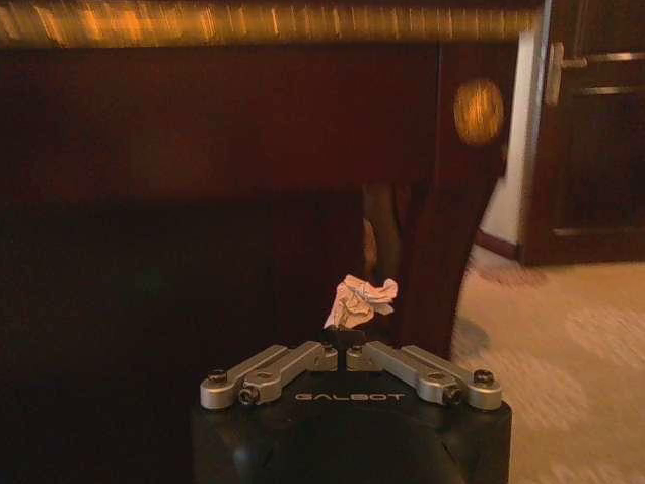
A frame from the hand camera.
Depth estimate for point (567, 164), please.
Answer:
173.9 centimetres
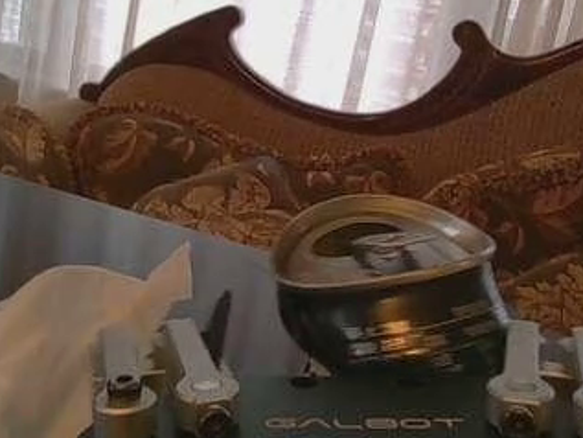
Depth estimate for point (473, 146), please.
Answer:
152.9 centimetres
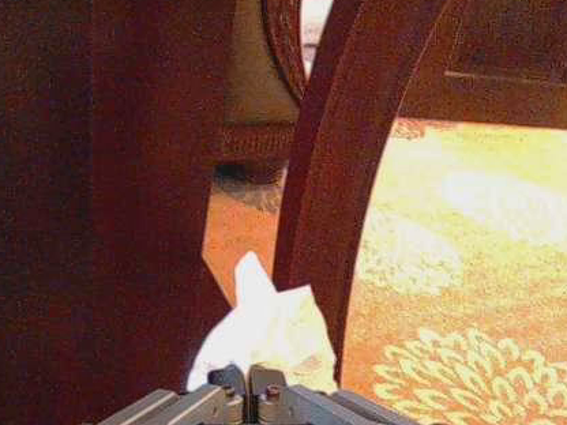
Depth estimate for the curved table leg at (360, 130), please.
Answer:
42.1 centimetres
